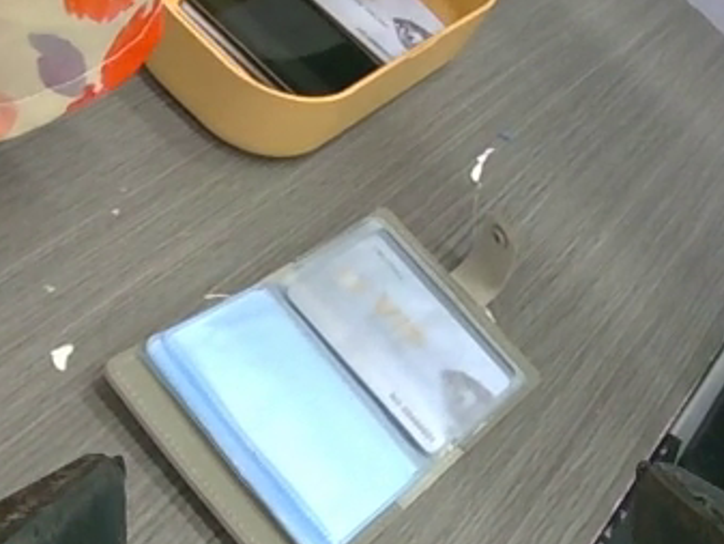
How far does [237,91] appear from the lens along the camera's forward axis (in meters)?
0.382

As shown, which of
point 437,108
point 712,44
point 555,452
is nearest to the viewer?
point 555,452

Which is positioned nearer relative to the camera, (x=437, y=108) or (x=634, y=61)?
(x=437, y=108)

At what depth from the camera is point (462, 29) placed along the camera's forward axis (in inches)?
18.23

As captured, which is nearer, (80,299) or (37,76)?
(37,76)

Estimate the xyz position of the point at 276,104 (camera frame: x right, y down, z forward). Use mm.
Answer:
(-34, -66, 381)

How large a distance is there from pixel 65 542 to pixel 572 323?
13.39 inches

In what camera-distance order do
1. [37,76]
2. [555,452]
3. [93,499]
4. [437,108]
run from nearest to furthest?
[93,499]
[37,76]
[555,452]
[437,108]

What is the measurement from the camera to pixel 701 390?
442mm

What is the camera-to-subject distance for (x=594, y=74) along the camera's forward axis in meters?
0.554

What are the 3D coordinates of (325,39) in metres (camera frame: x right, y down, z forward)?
(-0.017, -0.108, 0.451)

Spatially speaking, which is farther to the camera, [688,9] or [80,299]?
[688,9]

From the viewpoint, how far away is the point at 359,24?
46.5 centimetres

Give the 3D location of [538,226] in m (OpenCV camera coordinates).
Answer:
(0.087, -0.022, 0.460)

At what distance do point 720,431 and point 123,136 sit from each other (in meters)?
0.293

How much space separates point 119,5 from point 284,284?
133 millimetres

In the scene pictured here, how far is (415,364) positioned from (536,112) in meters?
0.200

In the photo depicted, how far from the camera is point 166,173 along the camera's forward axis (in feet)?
1.267

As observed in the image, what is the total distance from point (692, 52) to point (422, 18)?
226 millimetres

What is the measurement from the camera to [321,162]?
42.4 cm

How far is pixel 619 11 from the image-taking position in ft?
1.987

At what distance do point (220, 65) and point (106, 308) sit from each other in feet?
0.353

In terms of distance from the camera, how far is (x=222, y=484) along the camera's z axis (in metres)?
0.304
